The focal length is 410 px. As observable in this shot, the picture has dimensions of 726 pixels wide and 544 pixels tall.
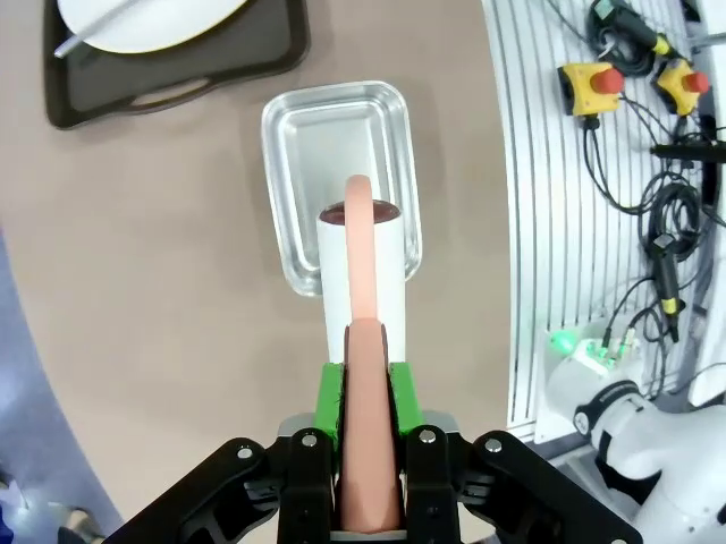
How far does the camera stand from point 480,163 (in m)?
0.414

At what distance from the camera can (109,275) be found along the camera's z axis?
0.397 m

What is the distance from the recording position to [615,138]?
570mm

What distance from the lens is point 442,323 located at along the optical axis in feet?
1.507

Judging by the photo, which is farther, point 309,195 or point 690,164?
point 690,164

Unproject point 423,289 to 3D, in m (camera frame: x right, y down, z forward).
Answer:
(0.068, 0.011, 0.445)

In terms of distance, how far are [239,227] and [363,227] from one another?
27.1cm

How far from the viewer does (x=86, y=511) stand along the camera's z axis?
1494mm

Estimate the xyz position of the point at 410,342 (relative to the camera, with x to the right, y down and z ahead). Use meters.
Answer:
(0.055, 0.072, 0.461)

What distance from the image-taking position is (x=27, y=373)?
4.157 ft

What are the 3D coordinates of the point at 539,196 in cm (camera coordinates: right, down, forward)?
(27.4, -12.7, 58.5)

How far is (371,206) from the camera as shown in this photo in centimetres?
16.7

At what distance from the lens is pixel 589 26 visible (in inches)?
20.17

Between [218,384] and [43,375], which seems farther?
[43,375]

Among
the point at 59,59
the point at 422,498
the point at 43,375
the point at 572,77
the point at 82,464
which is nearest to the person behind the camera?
the point at 422,498

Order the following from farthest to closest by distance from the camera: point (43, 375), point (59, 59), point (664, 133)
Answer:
1. point (43, 375)
2. point (664, 133)
3. point (59, 59)

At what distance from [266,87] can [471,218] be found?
252mm

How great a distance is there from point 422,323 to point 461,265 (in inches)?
3.05

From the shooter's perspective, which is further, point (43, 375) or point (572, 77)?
point (43, 375)

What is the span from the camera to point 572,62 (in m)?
0.489

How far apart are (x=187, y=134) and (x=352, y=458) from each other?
1.212 feet

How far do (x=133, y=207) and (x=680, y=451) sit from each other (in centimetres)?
70.7

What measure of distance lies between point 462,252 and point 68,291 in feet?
1.489
